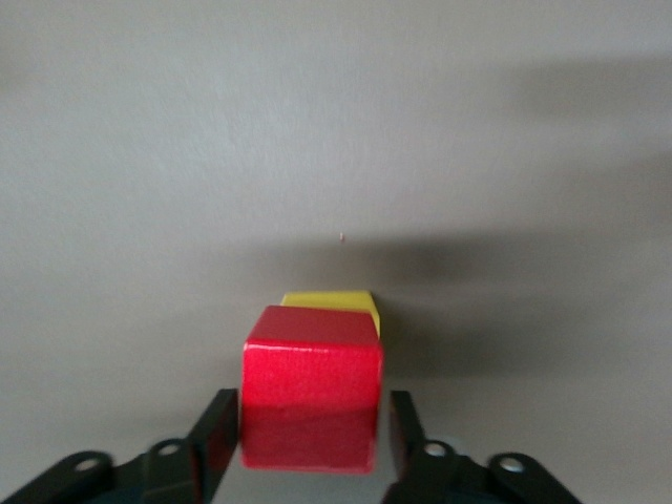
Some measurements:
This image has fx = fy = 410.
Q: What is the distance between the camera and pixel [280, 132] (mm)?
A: That's 222 mm.
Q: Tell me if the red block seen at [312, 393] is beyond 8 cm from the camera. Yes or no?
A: yes
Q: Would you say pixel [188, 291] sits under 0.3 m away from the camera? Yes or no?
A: yes
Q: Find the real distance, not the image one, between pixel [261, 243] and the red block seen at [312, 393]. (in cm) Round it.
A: It comes to 11 cm.
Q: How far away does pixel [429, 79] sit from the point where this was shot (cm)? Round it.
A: I'd say 22 cm.
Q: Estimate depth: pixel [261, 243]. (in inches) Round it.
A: 9 in.
